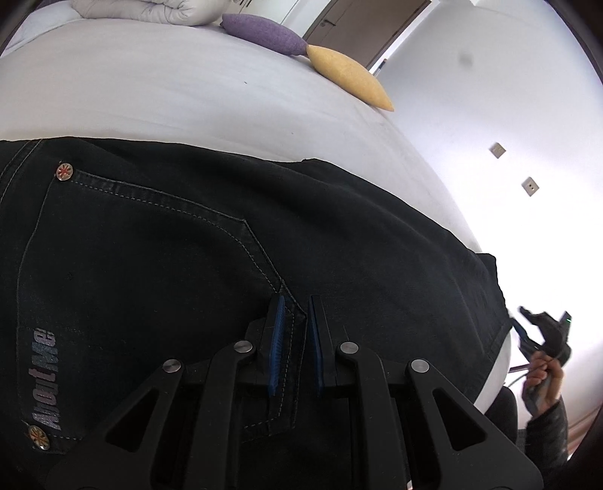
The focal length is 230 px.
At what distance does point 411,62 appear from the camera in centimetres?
202.6

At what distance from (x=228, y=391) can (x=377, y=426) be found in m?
0.041

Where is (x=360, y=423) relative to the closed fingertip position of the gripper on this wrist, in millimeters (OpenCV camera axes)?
(16, 11, -85)

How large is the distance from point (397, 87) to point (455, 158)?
148.8 centimetres

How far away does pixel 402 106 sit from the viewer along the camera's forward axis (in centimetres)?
210.5

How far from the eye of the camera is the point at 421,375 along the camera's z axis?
0.060 metres

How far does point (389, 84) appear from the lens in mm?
2365

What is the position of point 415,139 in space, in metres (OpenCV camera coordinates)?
(1.118, -0.995, 1.870)

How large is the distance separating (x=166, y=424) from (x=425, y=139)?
2.318 metres

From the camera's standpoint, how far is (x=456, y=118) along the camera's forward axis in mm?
1432

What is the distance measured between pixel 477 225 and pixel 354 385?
1.663m

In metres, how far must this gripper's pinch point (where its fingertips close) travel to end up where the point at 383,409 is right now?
0.086

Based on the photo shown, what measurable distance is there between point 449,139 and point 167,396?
2144mm

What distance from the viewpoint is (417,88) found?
6.262ft

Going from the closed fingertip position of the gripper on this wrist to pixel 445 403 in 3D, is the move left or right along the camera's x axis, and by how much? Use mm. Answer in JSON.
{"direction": "right", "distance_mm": 46}

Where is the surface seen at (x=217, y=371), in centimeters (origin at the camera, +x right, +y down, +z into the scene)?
(-2.5, 4.0, 6.3)

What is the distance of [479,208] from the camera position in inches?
47.98

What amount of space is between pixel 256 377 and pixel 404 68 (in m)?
3.389

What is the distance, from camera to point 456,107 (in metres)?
1.441

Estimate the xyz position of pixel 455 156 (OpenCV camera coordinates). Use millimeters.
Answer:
(1232, -684, 1432)

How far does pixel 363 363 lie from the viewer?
68mm
